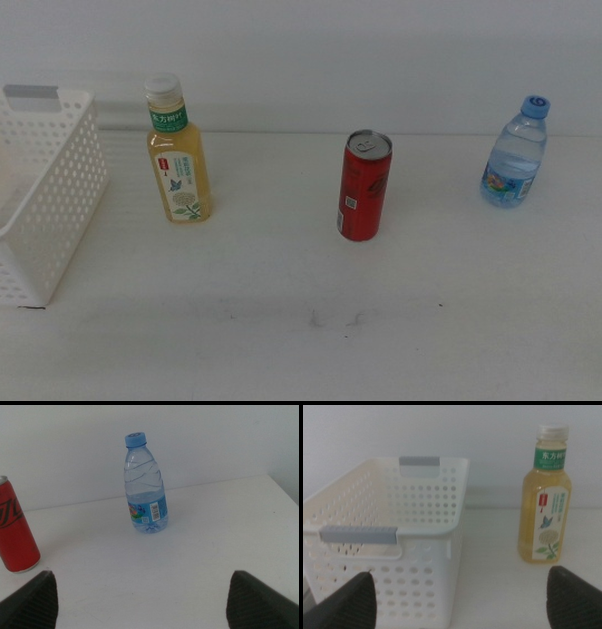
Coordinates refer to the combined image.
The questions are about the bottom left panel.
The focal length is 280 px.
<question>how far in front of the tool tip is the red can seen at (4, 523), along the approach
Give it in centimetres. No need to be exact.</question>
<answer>about 28 centimetres</answer>
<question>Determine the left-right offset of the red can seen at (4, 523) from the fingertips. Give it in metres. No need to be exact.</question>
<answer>left 0.19 metres</answer>
